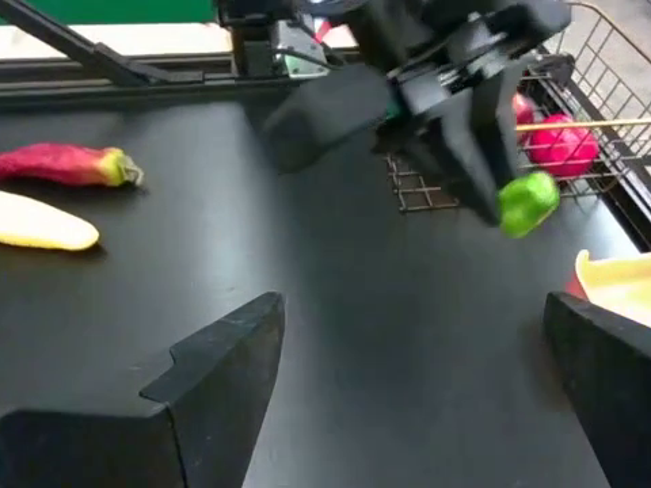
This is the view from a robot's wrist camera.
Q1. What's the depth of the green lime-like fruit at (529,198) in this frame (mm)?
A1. About 220 millimeters from the camera.

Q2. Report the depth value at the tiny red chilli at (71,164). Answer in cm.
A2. Depth: 39.6 centimeters.

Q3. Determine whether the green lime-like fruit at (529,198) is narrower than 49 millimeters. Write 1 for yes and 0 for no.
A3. 1

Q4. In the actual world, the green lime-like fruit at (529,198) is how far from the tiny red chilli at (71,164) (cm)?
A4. 40.0 centimeters

